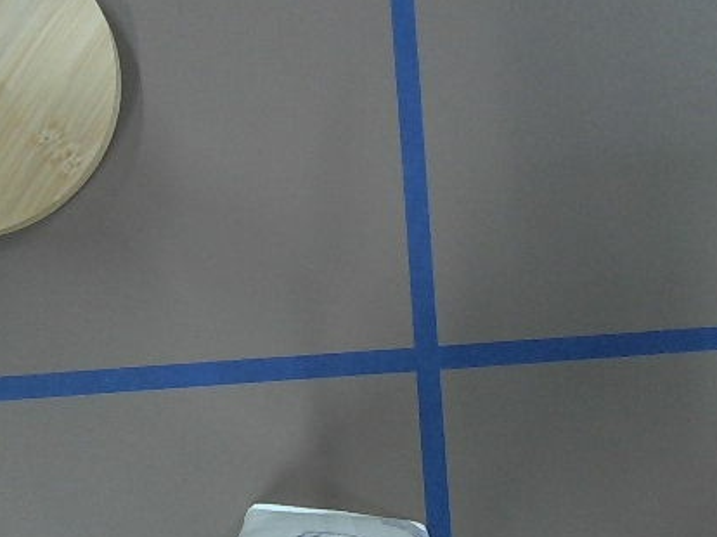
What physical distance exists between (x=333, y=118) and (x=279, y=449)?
0.14 meters

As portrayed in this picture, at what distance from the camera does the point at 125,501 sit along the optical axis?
1.066ft

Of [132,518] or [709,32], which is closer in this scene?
[132,518]

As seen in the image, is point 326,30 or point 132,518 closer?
point 132,518

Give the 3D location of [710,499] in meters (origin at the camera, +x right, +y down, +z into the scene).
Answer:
(0.149, 0.098, 0.341)

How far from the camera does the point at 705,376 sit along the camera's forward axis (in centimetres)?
34.6

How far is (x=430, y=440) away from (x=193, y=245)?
0.13m

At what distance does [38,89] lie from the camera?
0.33 m

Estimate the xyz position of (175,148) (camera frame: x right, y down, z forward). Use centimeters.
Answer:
(-7.7, -5.0, 34.1)

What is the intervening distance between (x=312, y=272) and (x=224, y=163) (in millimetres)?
59

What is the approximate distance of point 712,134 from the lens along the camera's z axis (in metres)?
0.36

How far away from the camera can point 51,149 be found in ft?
1.07

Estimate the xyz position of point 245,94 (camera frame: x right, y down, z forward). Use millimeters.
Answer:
(-48, -73, 345)

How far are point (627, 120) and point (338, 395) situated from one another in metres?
0.17

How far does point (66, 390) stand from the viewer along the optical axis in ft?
1.08

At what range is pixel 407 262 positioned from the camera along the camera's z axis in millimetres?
342

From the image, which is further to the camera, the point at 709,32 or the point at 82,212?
the point at 709,32

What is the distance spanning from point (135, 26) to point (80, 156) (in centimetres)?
6.2

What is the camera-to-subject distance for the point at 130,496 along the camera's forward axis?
0.33 m

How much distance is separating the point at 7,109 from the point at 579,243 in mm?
243

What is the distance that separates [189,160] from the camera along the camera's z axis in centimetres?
34.1
